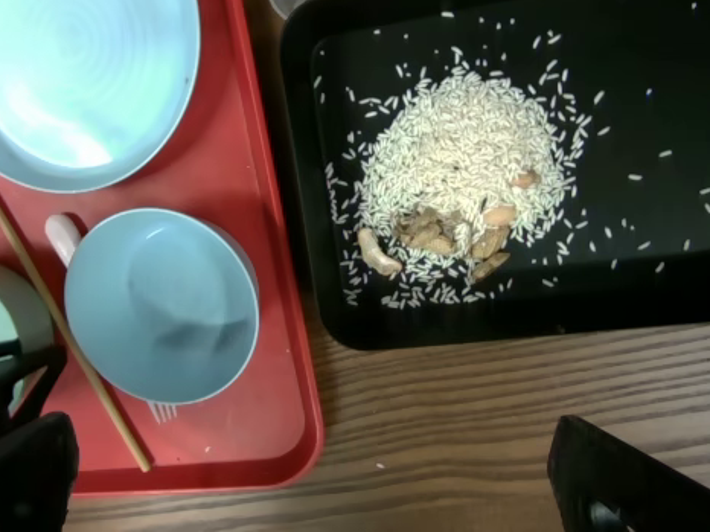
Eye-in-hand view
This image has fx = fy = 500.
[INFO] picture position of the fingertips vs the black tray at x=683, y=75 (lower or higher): lower
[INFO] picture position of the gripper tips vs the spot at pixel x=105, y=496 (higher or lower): higher
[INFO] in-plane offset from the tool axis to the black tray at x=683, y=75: 0.192 metres to the right, 0.051 metres up
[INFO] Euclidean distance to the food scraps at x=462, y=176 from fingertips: 0.215 metres
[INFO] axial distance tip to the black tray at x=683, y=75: 0.200 metres
